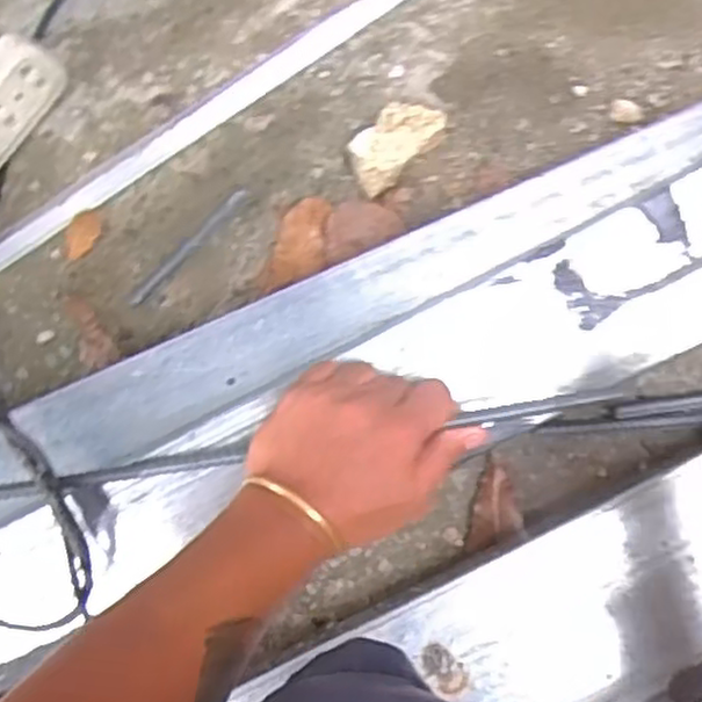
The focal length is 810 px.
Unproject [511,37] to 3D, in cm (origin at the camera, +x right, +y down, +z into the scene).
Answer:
(12.7, -24.9, 66.1)

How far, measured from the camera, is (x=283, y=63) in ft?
2.207

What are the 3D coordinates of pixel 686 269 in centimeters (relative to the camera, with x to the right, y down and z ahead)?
(23.3, -5.6, 57.6)

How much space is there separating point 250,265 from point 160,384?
0.129 metres

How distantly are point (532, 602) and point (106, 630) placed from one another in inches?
12.15

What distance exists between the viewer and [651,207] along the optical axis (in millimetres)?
578

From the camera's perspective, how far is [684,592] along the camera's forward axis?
549 millimetres

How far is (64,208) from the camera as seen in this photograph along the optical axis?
65.5 cm

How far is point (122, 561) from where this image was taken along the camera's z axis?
0.544 meters

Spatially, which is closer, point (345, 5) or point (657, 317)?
point (657, 317)

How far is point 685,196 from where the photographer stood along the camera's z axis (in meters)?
0.573

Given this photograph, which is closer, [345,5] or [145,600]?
[145,600]

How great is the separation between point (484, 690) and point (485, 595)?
61 mm

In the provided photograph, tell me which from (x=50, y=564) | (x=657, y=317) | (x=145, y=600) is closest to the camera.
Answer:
(x=145, y=600)

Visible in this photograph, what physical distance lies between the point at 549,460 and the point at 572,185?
7.85 inches

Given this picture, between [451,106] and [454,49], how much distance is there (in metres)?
0.050

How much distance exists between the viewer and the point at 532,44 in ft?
2.187

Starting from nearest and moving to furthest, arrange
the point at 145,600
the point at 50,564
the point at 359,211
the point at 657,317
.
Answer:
1. the point at 145,600
2. the point at 50,564
3. the point at 657,317
4. the point at 359,211

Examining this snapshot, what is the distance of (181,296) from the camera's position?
64.4 centimetres

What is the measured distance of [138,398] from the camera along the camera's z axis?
1.890 feet

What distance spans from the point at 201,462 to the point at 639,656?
318 millimetres

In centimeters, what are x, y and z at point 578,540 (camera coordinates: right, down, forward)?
(15.8, 13.2, 56.7)

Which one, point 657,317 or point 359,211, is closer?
point 657,317
